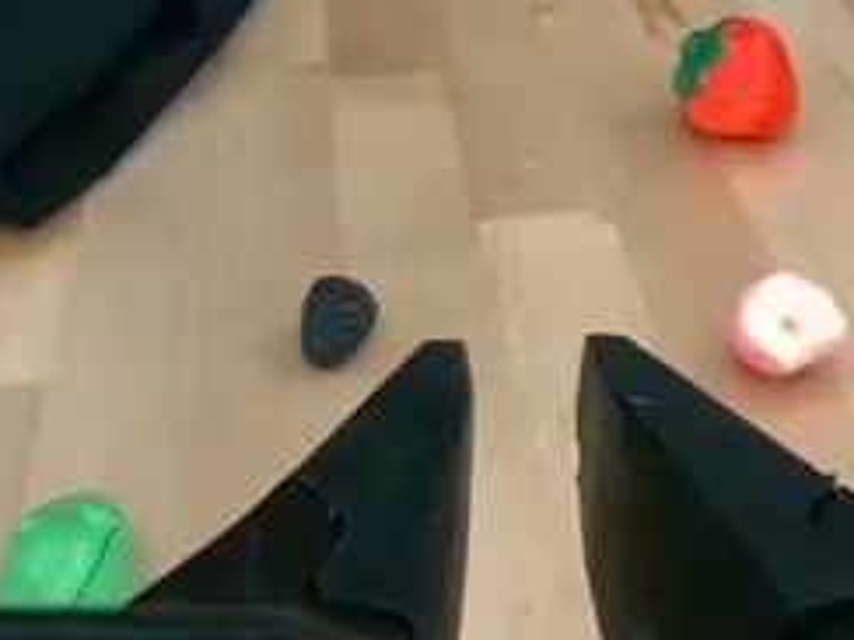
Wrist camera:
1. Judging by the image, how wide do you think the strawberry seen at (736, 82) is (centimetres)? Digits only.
4.3
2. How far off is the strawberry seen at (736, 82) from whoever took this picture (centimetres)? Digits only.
41.2
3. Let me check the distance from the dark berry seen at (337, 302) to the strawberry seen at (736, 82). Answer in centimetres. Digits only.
17.2
